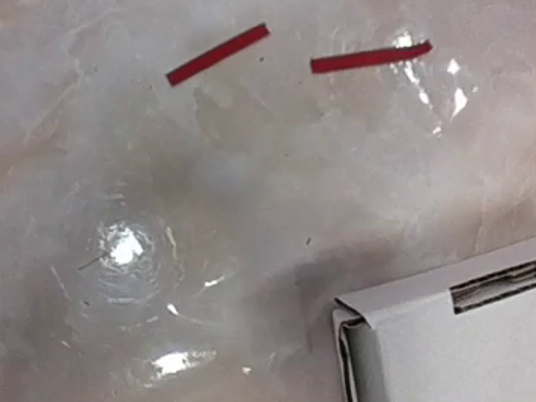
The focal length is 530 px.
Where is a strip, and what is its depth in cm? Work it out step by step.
Position in the image: (255, 35)
Edges: (169, 80), (265, 28)
Size in the image = √((265 - 169)² + (80 - 28)²) = 109 px
Physical size ≈ 3.4 cm
Depth = focal length · physical size / size in the image = 530 · 3.4 / 109 = 16.5 cm
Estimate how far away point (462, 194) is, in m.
0.159
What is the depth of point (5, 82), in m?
0.159
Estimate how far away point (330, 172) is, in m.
0.158
